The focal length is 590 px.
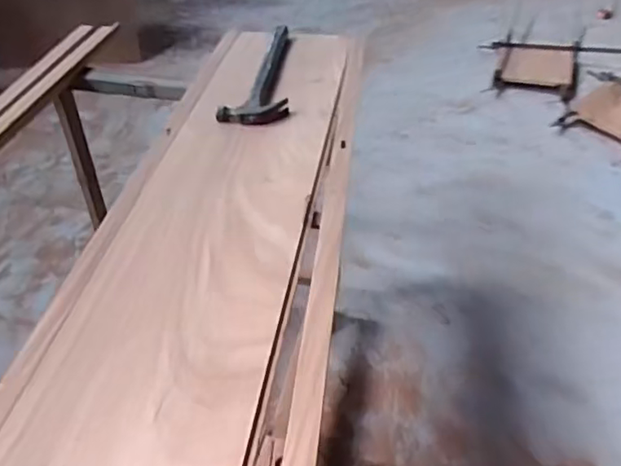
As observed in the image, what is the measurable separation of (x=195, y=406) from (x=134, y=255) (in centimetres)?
28.2

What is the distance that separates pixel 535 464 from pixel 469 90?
1645mm

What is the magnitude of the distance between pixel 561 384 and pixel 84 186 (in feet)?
4.333

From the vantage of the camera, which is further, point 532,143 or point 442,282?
point 532,143

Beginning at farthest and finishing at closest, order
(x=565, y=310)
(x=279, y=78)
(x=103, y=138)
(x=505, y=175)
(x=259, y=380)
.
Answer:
(x=103, y=138)
(x=505, y=175)
(x=565, y=310)
(x=279, y=78)
(x=259, y=380)

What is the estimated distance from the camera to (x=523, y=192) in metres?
2.109

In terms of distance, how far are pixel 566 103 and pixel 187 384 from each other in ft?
7.462

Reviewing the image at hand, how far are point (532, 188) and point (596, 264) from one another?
0.386 metres

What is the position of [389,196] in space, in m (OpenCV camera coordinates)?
(0.271, -0.125, 2.030)

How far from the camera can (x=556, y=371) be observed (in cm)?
149.8

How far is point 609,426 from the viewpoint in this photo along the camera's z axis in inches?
56.01

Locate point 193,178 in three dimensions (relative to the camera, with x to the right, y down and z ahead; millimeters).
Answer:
(-199, -92, 1005)

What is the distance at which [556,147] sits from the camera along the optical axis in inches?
88.92

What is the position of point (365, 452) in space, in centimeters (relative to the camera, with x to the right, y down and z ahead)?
(13.1, 52.3, 140.6)

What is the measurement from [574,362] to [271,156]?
0.997 metres

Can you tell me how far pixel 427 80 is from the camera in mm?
2595

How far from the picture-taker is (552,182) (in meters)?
2.142

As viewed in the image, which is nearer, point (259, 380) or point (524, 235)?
point (259, 380)

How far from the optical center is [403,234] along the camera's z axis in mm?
1955

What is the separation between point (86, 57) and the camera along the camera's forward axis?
139.8cm

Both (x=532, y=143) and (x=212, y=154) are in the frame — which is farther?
(x=532, y=143)

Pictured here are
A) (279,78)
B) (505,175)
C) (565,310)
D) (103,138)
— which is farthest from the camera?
(103,138)

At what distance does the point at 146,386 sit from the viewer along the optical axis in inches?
27.47
